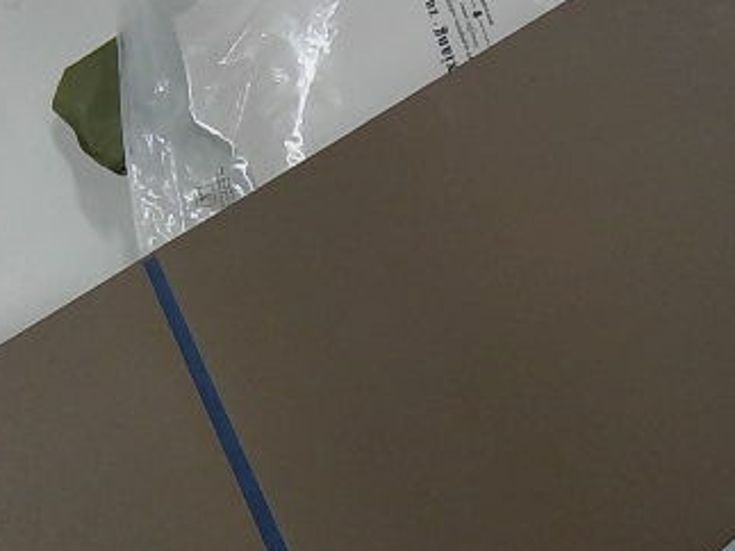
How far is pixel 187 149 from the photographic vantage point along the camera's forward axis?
79.0cm

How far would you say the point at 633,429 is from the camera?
544 millimetres

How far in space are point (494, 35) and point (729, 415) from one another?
1.256 feet

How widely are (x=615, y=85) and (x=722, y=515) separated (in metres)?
0.264

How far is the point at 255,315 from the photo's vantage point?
642 millimetres

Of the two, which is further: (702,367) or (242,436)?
(242,436)

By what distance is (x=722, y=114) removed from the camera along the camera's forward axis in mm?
607

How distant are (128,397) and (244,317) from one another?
8.5 centimetres

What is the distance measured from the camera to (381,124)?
0.674m

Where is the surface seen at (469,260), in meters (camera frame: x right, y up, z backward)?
(0.060, 0.009, -0.615)

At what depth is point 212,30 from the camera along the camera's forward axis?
84.0cm

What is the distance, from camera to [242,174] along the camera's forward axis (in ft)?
2.553

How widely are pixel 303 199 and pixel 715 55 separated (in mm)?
264

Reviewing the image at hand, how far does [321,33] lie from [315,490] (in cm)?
40.7

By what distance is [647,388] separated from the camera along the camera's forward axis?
0.552 metres

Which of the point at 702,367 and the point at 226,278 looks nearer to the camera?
the point at 702,367

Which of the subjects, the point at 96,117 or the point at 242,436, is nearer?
the point at 242,436

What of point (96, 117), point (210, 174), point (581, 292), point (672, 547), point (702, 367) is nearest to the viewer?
point (672, 547)

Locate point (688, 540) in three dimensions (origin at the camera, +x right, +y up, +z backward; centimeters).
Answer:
(15.8, -13.1, -51.3)

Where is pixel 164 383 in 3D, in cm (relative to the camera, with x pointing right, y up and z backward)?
(-12.1, -6.5, -64.1)

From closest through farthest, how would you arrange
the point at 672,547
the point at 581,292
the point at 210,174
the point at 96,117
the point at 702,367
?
1. the point at 672,547
2. the point at 702,367
3. the point at 581,292
4. the point at 210,174
5. the point at 96,117

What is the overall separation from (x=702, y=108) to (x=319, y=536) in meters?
0.327

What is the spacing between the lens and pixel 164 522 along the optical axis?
0.602m
